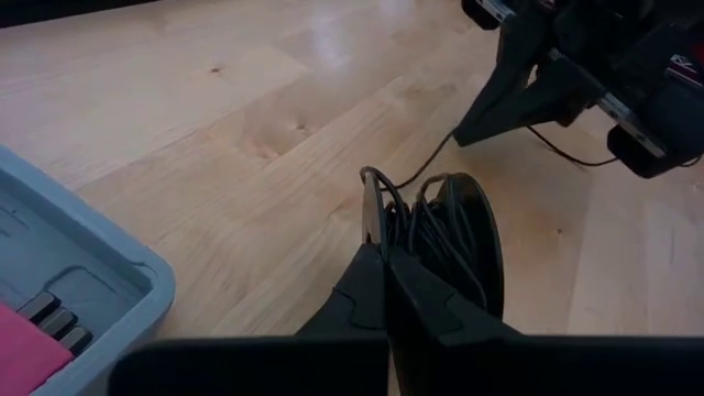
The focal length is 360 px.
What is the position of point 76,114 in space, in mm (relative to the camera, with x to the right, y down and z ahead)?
(-140, -43, 177)

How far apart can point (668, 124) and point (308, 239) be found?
0.650ft

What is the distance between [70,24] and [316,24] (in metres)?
0.178

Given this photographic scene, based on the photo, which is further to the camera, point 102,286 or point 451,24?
point 451,24

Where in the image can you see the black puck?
[451, 259]

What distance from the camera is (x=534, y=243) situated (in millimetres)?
214

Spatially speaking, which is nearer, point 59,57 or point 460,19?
point 59,57

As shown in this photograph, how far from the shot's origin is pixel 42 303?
0.353ft

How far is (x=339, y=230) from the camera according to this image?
179mm

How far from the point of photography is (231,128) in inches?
8.01

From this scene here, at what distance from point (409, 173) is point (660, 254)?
18.7cm

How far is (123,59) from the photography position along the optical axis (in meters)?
0.214

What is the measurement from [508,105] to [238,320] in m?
0.201

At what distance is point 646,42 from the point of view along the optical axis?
188 mm

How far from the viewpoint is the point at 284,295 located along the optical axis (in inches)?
5.88

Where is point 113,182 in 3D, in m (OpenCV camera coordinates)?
(-0.109, -0.009, 0.160)

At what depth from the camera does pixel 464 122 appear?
9.44 inches

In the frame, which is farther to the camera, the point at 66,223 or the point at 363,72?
the point at 363,72
